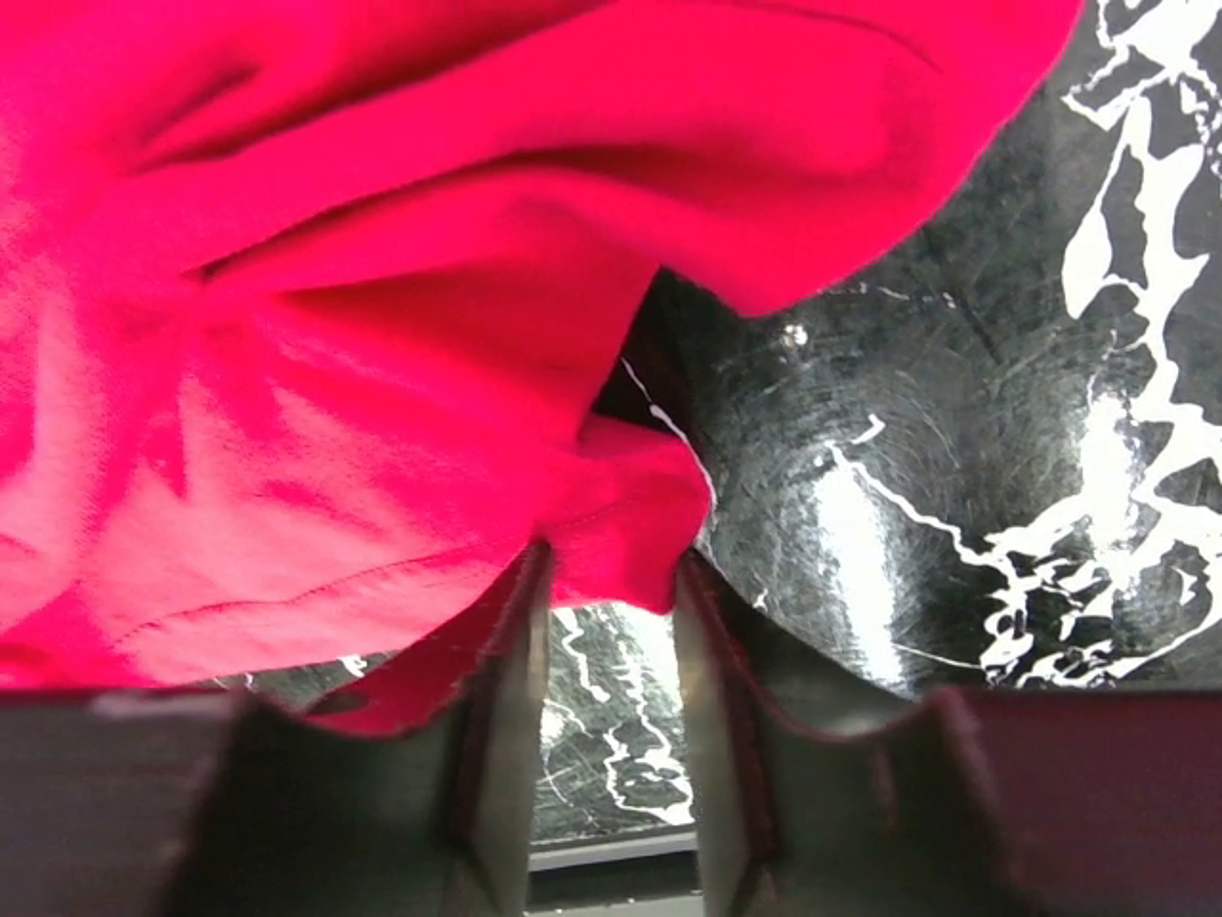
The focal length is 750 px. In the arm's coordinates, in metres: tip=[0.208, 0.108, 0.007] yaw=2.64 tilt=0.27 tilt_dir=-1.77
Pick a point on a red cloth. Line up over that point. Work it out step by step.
Red cloth: pixel (333, 249)
Going straight down, the gripper lands at: (609, 564)
Gap right in the image ≈ -0.035 m
Gap up in the image ≈ 0.068 m
Image right, in the arm's axes = (cos(yaw), sin(yaw)) = (cos(2.64), sin(2.64)) = (-0.877, 0.481)
Image up, in the arm's axes = (-sin(yaw), cos(yaw)) = (-0.481, -0.877)
Move = gap right × image right + gap up × image up = -0.035 × (-0.877, 0.481) + 0.068 × (-0.481, -0.877) = (-0.002, -0.076) m
New position = tip + move = (0.208, 0.108) + (-0.002, -0.076) = (0.206, 0.032) m
Length of the move = √((-0.002)² + (-0.076)²) = 0.076 m
Already lined up (within 0.02 m)? 0.076 ≥ 0.02, so no
